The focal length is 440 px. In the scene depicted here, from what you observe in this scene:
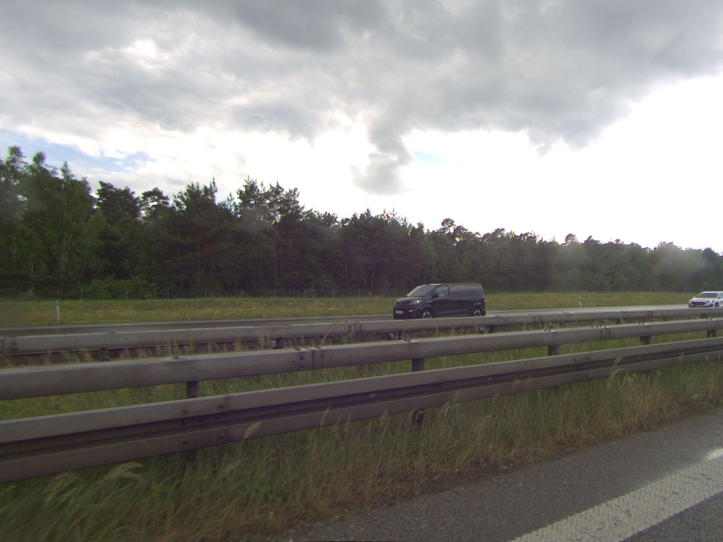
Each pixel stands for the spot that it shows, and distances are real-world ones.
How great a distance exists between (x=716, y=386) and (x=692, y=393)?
757mm

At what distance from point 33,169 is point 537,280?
237 ft

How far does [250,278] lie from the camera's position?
50872mm

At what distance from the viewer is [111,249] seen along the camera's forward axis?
5109 cm

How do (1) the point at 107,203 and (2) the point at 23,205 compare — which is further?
(1) the point at 107,203

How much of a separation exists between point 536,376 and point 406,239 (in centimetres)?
5596

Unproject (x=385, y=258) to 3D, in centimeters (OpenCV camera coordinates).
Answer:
(323, -161, 6020)

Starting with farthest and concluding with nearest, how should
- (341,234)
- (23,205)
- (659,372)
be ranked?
(341,234), (23,205), (659,372)

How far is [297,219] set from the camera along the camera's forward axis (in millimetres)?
51285

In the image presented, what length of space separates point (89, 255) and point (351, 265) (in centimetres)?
2900

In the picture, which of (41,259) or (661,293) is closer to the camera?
(41,259)

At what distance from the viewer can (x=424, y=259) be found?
60.2 m

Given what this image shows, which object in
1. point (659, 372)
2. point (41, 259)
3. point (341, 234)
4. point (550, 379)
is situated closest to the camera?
point (550, 379)

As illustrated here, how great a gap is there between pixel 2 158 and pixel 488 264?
58.3 metres

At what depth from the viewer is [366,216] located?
59.2 m

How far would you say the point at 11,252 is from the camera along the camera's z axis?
3785 centimetres

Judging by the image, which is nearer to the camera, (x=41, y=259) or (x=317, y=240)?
(x=41, y=259)

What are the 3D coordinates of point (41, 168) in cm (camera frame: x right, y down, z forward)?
(-3073, -944, 4240)

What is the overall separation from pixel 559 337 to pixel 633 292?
74254 mm

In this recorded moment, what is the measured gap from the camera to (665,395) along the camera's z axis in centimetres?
533

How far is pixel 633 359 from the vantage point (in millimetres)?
5605

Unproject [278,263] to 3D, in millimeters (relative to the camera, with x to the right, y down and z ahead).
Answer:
(-10641, -924, 56718)

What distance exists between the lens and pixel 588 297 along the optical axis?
198 ft
